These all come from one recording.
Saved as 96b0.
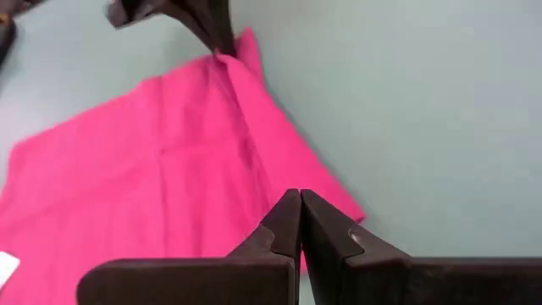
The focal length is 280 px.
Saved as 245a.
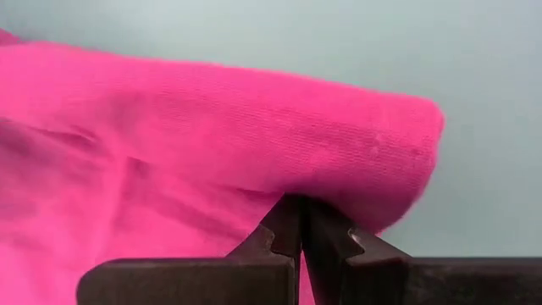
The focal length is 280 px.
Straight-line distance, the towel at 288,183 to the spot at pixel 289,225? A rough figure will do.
3 centimetres

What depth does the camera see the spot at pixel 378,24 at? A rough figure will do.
11 centimetres

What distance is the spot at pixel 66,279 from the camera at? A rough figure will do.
15 centimetres

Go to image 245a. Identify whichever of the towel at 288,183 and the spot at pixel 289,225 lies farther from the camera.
The towel at 288,183

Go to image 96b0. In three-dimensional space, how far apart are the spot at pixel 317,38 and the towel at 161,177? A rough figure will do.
18 centimetres

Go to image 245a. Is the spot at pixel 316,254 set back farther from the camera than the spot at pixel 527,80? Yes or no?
No

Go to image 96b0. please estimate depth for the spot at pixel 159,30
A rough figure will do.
34 centimetres

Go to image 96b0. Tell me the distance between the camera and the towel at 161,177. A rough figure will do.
23 centimetres

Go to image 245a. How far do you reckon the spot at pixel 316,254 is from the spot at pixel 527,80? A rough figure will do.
10 centimetres

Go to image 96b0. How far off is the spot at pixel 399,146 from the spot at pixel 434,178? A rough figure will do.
3 centimetres

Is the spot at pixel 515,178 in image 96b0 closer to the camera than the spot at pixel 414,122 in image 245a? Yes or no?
No

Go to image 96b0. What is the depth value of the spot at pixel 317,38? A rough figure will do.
24 centimetres

